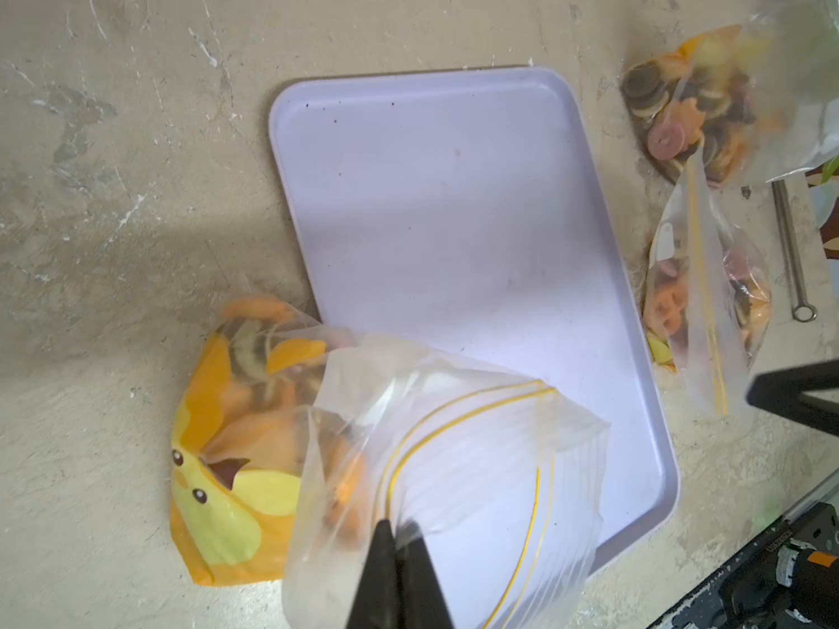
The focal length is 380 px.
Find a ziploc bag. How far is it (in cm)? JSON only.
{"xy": [706, 285], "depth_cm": 27.9}
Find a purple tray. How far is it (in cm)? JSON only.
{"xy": [437, 171], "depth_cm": 28.8}
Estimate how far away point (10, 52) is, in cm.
20.5
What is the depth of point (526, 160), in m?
0.319
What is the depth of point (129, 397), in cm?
21.0
